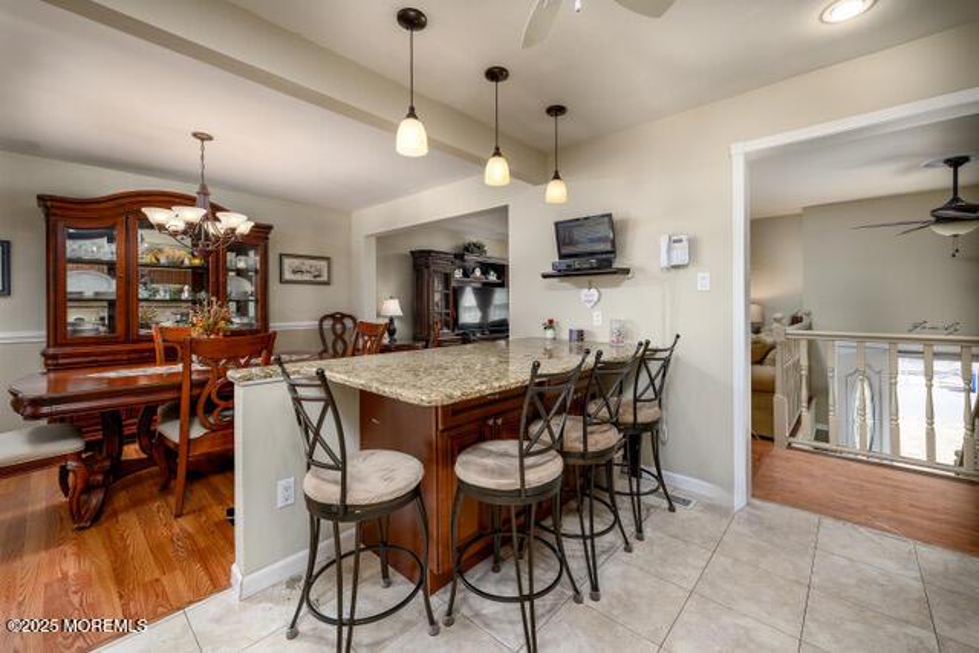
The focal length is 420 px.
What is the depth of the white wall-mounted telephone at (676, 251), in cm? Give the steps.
Opposite edges: (671, 234), (671, 268)
True size across the view ≈ 22.0 cm
Apparent size = 268 - 234 = 34 px
Depth = focal length · true size / apparent size = 420 · 22.0 / 34 = 271.8 cm
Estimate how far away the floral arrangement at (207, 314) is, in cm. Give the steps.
Opposite edges: (189, 316), (231, 316)
True size across the view ≈ 30.2 cm
Apparent size = 231 - 189 = 42 px
Depth = focal length · true size / apparent size = 420 · 30.2 / 42 = 302.0 cm
